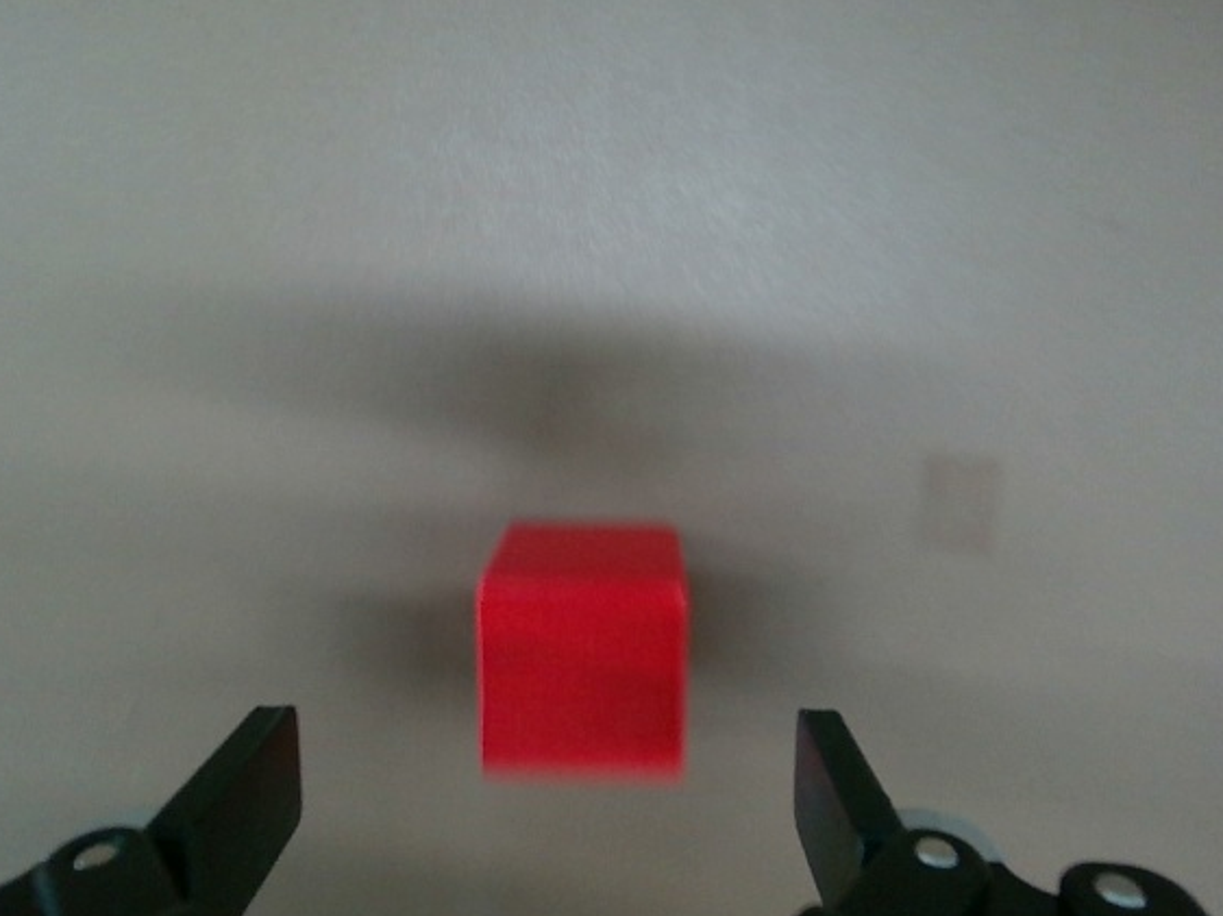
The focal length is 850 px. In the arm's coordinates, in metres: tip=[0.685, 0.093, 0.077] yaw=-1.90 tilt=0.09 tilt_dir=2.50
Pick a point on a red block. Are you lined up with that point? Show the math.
Red block: at (584, 647)
Going straight down, the gripper lands at: (559, 672)
Offset right in the image ≈ 0.005 m
Offset up in the image ≈ 0.006 m
Image right, in the arm's axes = (cos(yaw), sin(yaw)) = (cos(-1.90), sin(-1.90)) = (-0.323, -0.946)
Image up, in the arm's axes = (-sin(yaw), cos(yaw)) = (0.946, -0.323)
Move = offset right × image right + offset up × image up = 0.005 × (-0.323, -0.946) + 0.006 × (0.946, -0.323) = (0.004, -0.007) m
Target = tip + move = (0.685, 0.093) + (0.004, -0.007) = (0.689, 0.086) m
Length of the move = √(0.004² + (-0.007)²) = 0.008 m
Lined up (within 0.02 m)? 0.008 < 0.02, so yes
